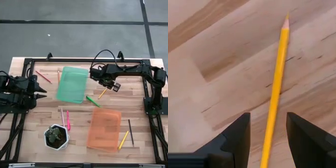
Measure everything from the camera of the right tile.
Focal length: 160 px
- How far are the tips of the gripper jaws from the yellow pencil near column 276, row 86, in metres? Reply in plain English.
- The separation between the fingertips and the yellow pencil near column 276, row 86 measures 0.057 m.
